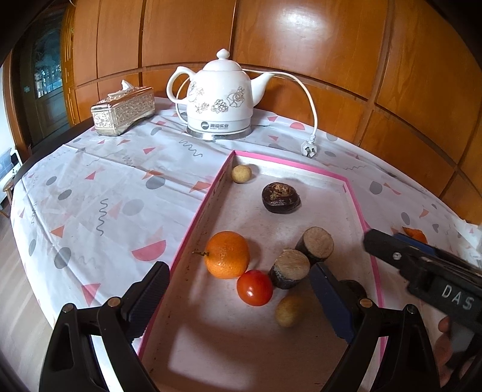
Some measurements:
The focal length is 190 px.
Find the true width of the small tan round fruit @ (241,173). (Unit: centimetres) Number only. 2.8
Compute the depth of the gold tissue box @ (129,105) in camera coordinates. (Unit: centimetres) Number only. 36.5
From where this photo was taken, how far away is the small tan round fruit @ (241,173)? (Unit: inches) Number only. 9.6
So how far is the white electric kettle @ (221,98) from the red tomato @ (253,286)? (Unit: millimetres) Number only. 321
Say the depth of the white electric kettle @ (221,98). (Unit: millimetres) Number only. 303
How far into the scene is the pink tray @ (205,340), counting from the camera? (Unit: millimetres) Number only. 117
